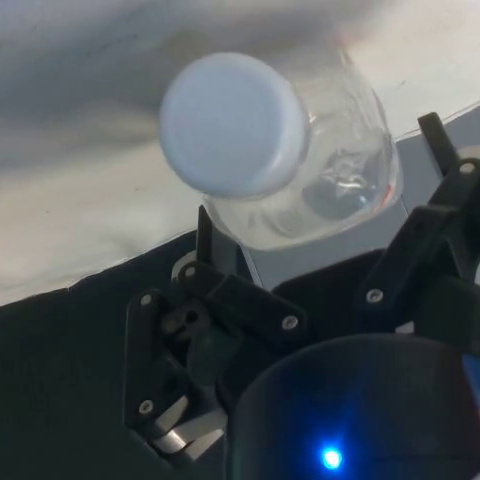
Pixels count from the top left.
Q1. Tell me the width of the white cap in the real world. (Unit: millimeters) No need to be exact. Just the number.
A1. 34

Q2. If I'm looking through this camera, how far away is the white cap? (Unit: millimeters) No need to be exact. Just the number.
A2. 134

